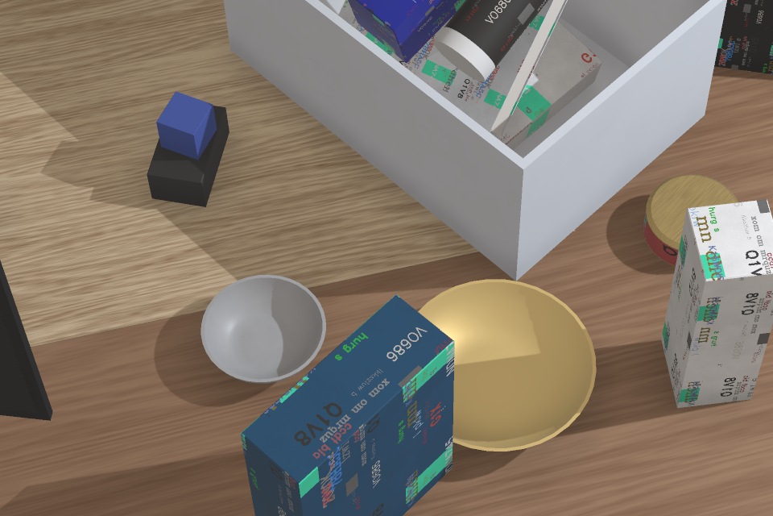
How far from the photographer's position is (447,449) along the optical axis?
1568mm

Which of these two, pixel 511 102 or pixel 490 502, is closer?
pixel 490 502

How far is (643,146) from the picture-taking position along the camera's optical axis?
1.735 metres

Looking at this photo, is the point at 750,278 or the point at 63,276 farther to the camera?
the point at 63,276

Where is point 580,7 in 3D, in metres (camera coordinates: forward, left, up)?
(1.831, -0.186, 0.239)

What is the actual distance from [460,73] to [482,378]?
0.285 meters

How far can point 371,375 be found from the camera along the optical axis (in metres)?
1.417

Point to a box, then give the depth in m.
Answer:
(720, 303), 1.495 m

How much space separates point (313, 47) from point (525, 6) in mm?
199

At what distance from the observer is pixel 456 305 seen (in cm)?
166.8

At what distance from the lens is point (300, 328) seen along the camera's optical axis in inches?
66.05

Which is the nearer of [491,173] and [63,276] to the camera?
[491,173]

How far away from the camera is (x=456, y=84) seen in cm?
173.6

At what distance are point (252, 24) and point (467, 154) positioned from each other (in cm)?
28.3

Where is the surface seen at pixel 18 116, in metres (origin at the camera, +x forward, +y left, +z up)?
(1.819, 0.350, 0.135)

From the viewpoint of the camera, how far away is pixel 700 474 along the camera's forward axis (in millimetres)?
1600

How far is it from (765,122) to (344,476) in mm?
611

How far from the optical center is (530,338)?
5.470ft
